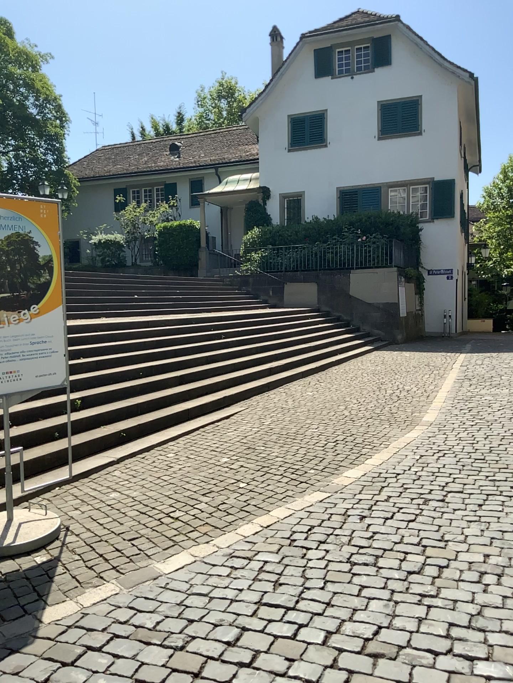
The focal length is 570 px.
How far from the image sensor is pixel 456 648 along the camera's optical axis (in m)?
2.49

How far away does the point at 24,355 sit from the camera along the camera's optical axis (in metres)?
3.87

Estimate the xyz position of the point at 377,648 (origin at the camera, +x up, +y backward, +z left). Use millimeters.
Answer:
(-1370, -2525, -528)

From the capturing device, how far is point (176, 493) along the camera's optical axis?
445cm

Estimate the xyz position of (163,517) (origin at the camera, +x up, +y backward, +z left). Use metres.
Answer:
(-1.28, -4.09, 0.68)

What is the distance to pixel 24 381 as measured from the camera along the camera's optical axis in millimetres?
3889

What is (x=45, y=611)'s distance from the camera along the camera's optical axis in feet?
9.72

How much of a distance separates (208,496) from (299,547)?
105 centimetres

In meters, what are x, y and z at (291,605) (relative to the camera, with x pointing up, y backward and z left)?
(-1.35, -2.89, -0.17)

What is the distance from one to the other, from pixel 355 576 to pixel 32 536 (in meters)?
2.07

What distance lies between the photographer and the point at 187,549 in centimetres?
366

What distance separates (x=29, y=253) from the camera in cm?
387

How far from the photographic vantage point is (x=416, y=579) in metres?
3.10

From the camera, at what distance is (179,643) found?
261 cm
